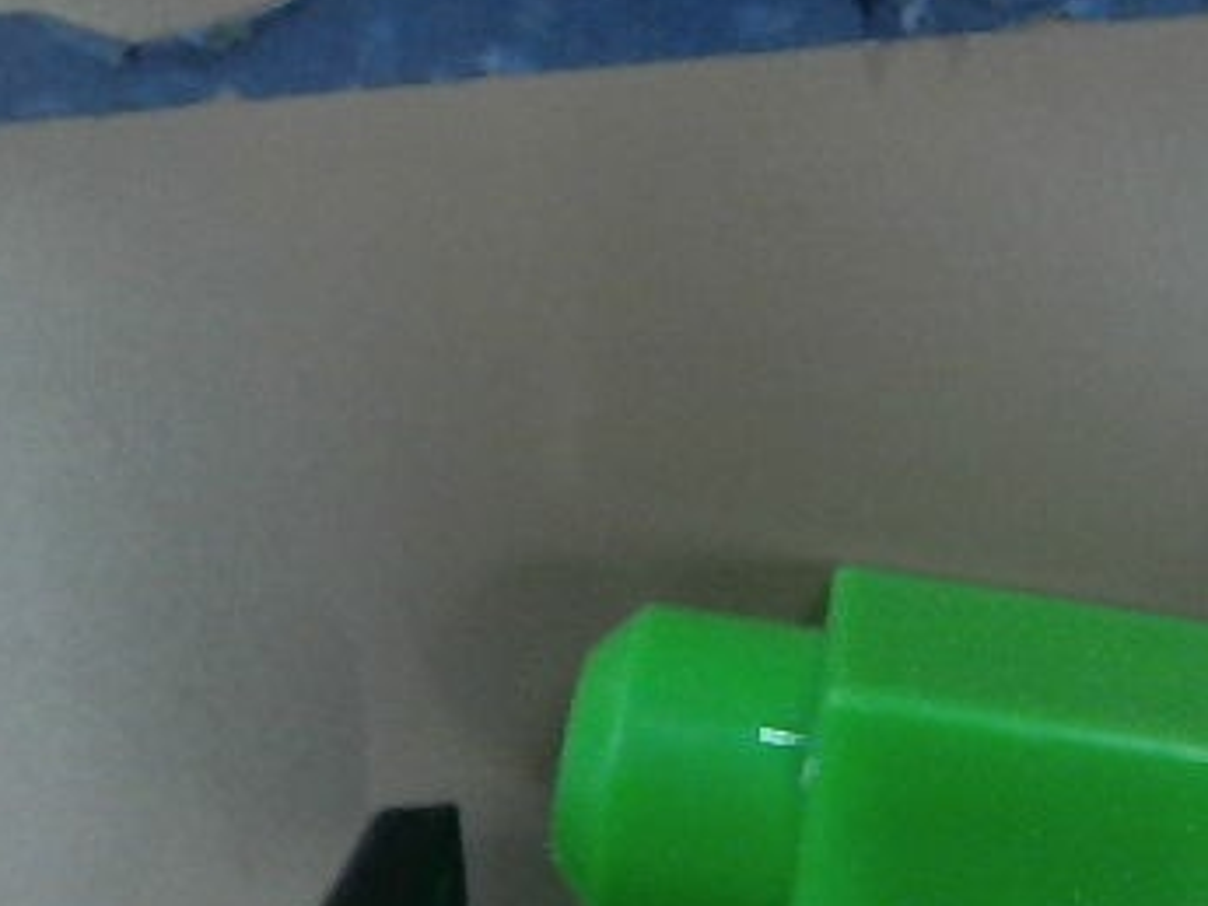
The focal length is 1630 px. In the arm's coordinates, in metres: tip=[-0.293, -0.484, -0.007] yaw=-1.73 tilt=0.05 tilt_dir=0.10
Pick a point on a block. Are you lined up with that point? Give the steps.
Block: at (929, 848)
Going straight down, the gripper lands at: (949, 837)
Gap right in the picture ≈ -0.003 m
Gap up in the picture ≈ 0.014 m
Picture right, in the arm's axes = (cos(yaw), sin(yaw)) = (cos(-1.73), sin(-1.73)) = (-0.159, -0.987)
Picture up, in the arm's axes = (-sin(yaw), cos(yaw)) = (0.987, -0.159)
Move = gap right × picture right + gap up × picture up = -0.003 × (-0.159, -0.987) + 0.014 × (0.987, -0.159) = (0.014, 0.001) m
Target = tip + move = (-0.293, -0.484) + (0.014, 0.001) = (-0.279, -0.483) m
Length of the move = √(0.014² + 0.001²) = 0.014 m
Lined up (within 0.02 m)? 0.014 < 0.02, so yes
